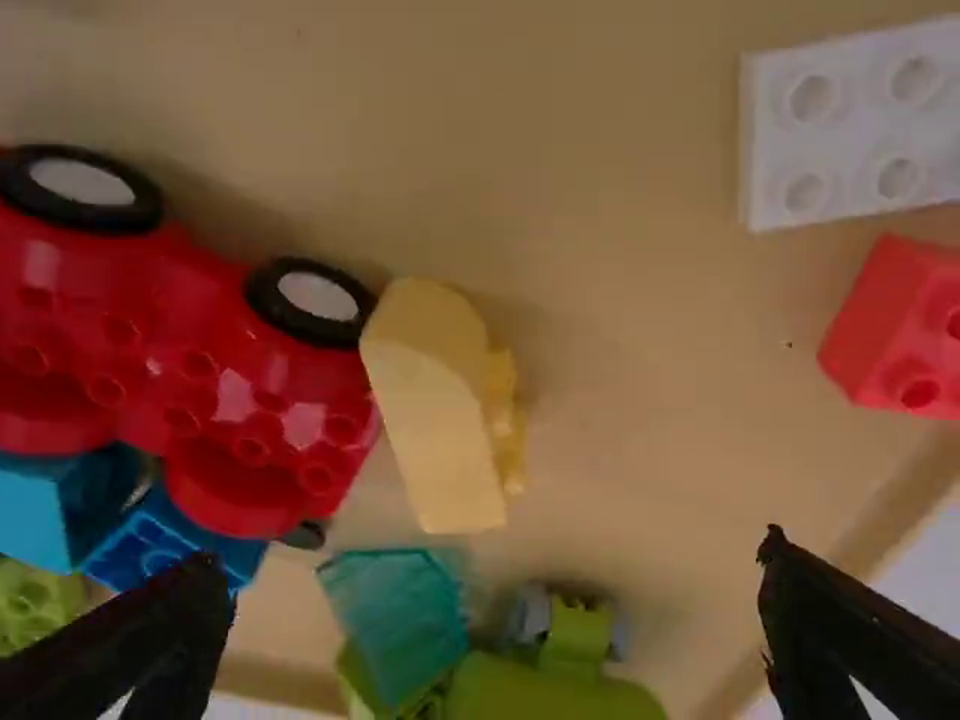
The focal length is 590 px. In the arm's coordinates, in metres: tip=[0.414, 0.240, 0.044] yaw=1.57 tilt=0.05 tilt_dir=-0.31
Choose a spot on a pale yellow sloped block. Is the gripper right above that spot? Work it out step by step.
Pale yellow sloped block: pixel (435, 413)
Spot straight below the gripper: (497, 464)
Gap right in the image ≈ -0.012 m
Gap up in the image ≈ 0.012 m
Image right, in the arm's axes = (cos(yaw), sin(yaw)) = (cos(1.57), sin(1.57)) = (0.001, 1.000)
Image up, in the arm's axes = (-sin(yaw), cos(yaw)) = (-1.000, 0.001)
Move = gap right · image right + gap up · image up = -0.012 · (0.001, 1.000) + 0.012 · (-1.000, 0.001) = (-0.012, -0.012) m
Goal = tip + move = (0.414, 0.240) + (-0.012, -0.012) = (0.402, 0.228) m
Distance to move = √((-0.012)² + (-0.012)²) = 0.017 m
Lined up (within 0.02 m)? 0.017 < 0.02, so yes
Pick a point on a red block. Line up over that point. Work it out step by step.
Red block: pixel (902, 329)
Spot straight below the gripper: (497, 464)
Gap right in the image ≈ 0.082 m
Gap up in the image ≈ 0.026 m
Image right, in the arm's axes = (cos(yaw), sin(yaw)) = (cos(1.57), sin(1.57)) = (0.001, 1.000)
Image up, in the arm's axes = (-sin(yaw), cos(yaw)) = (-1.000, 0.001)
Move = gap right · image right + gap up · image up = 0.082 · (0.001, 1.000) + 0.026 · (-1.000, 0.001) = (-0.026, 0.082) m
Goal = tip + move = (0.414, 0.240) + (-0.026, 0.082) = (0.388, 0.322) m
Distance to move = √((-0.026)² + 0.082²) = 0.086 m
Lined up to begin with (within 0.02 m)? 0.086 ≥ 0.02, so no
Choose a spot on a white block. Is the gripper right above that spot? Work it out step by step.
White block: pixel (854, 120)
Spot straight below the gripper: (497, 464)
Gap right in the image ≈ 0.067 m
Gap up in the image ≈ 0.063 m
Image right, in the arm's axes = (cos(yaw), sin(yaw)) = (cos(1.57), sin(1.57)) = (0.001, 1.000)
Image up, in the arm's axes = (-sin(yaw), cos(yaw)) = (-1.000, 0.001)
Move = gap right · image right + gap up · image up = 0.067 · (0.001, 1.000) + 0.063 · (-1.000, 0.001) = (-0.063, 0.067) m
Goal = tip + move = (0.414, 0.240) + (-0.063, 0.067) = (0.351, 0.307) m
Distance to move = √((-0.063)² + 0.067²) = 0.092 m
Lined up (within 0.02 m)? 0.092 ≥ 0.02, so no
